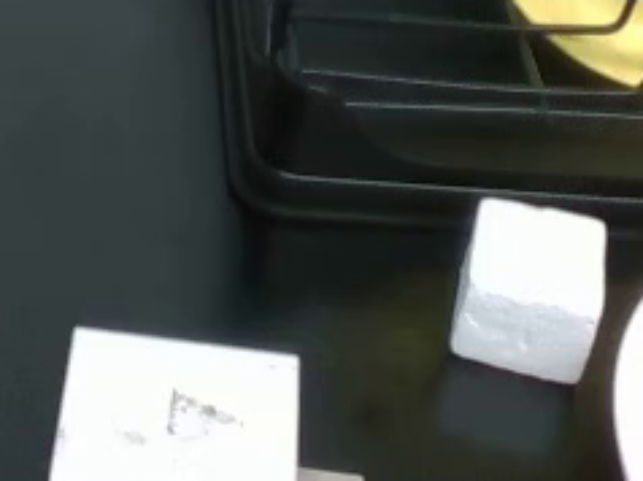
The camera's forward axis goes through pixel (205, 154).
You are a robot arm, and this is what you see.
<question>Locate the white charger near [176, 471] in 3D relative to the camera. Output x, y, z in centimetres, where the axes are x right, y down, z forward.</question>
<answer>(-0.6, 6.8, 34.9)</answer>
